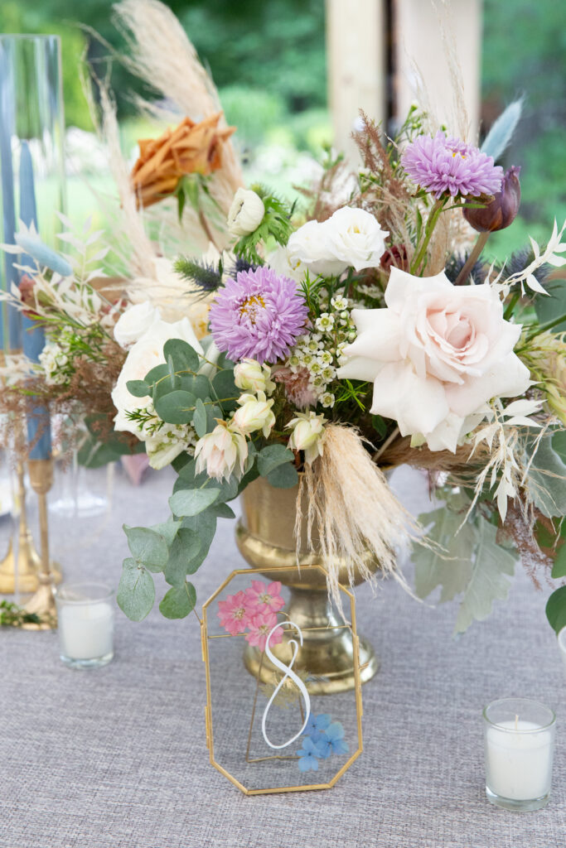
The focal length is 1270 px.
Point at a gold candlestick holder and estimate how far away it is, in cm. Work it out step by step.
Location: (45, 570)
Edge pixels: (41, 460), (43, 628)
Size in pixels = sqrt((43 - 41)^2 + (628 - 460)^2) = 168 px
True size ≈ 12.7 cm
Distance = focal length * true size / size in pixels = 1270 * 12.7 / 168 = 96.0 cm
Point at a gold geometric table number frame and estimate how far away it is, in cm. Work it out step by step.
Location: (275, 701)
Edge pixels: (236, 570), (302, 790)
Size in pixels = sqrt((302 - 236)^2 + (790 - 570)^2) = 230 px
True size ≈ 14.4 cm
Distance = focal length * true size / size in pixels = 1270 * 14.4 / 230 = 79.5 cm
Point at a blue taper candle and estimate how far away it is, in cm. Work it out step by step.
Location: (30, 325)
Edge pixels: (25, 142), (40, 457)
Size in pixels = sqrt((40 - 25)^2 + (457 - 142)^2) = 315 px
True size ≈ 23.6 cm
Distance = focal length * true size / size in pixels = 1270 * 23.6 / 315 = 95.1 cm
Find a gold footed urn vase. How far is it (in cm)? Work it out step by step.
Location: (306, 595)
Edge pixels: (254, 481), (340, 691)
Size in pixels = sqrt((340 - 254)^2 + (691 - 481)^2) = 227 px
True size ≈ 15.0 cm
Distance = focal length * true size / size in pixels = 1270 * 15.0 / 227 = 83.9 cm
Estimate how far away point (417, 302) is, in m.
0.701
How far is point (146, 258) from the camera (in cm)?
91.3
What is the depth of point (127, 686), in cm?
86.7
